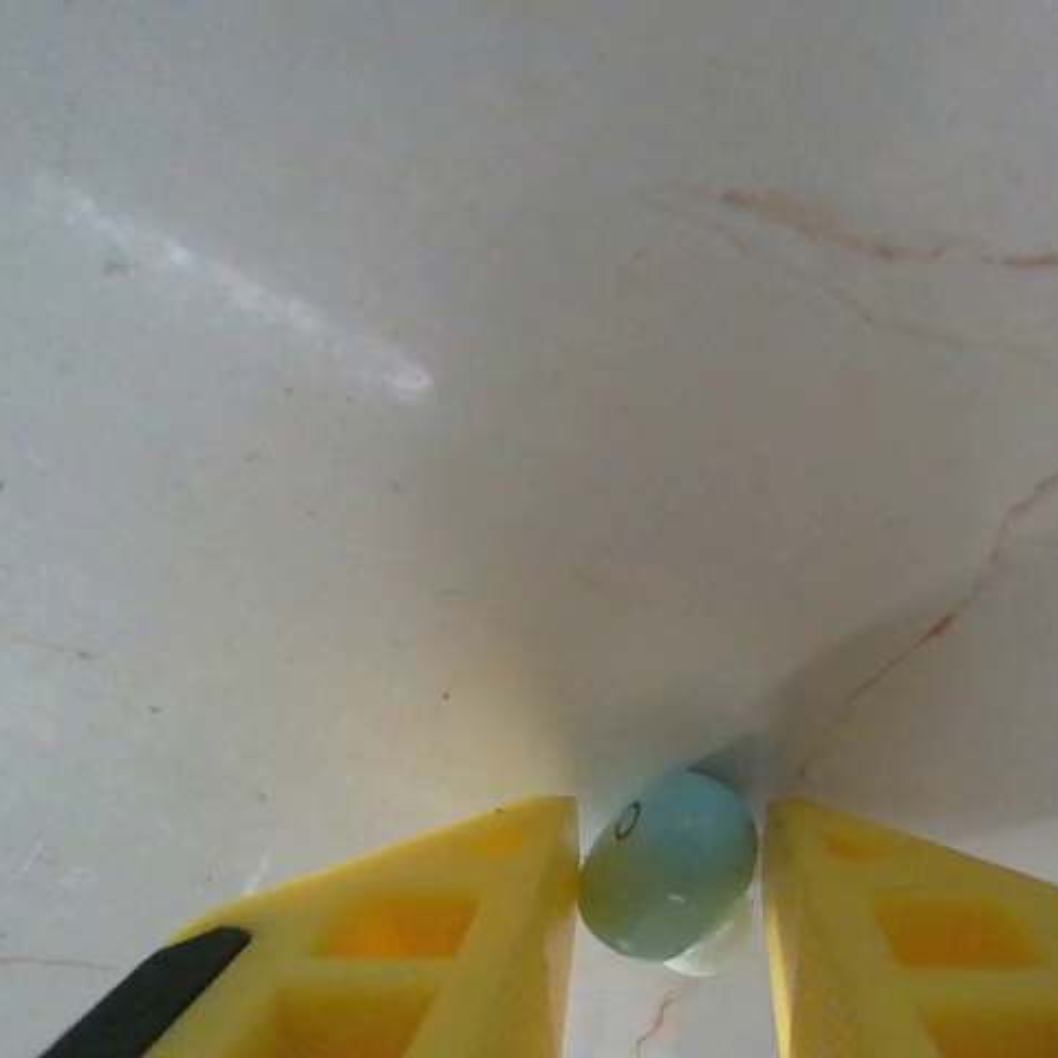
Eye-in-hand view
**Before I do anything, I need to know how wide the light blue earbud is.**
Something like 0.8 in.

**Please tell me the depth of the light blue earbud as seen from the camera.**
That's 3.3 in.

